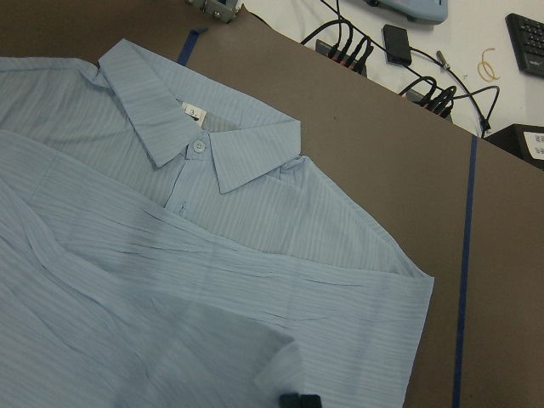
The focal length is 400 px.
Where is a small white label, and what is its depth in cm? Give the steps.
Pixel: (193, 110)
Endpoints: (186, 102), (203, 119)
Apparent span = √((203 - 186)² + (119 - 102)²) = 24 px
Real span ≈ 2.4 cm
Depth = focal length × real span / apparent span = 400 × 2.4 / 24 = 40.0 cm
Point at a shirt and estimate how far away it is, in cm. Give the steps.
Pixel: (354, 320)
Endpoints: (50, 228), (414, 355)
Apparent span = √((414 - 50)² + (355 - 228)²) = 386 px
Real span ≈ 37.5 cm
Depth = focal length × real span / apparent span = 400 × 37.5 / 386 = 38.9 cm
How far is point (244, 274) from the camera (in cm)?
37.9
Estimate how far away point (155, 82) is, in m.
0.393
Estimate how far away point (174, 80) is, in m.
0.407
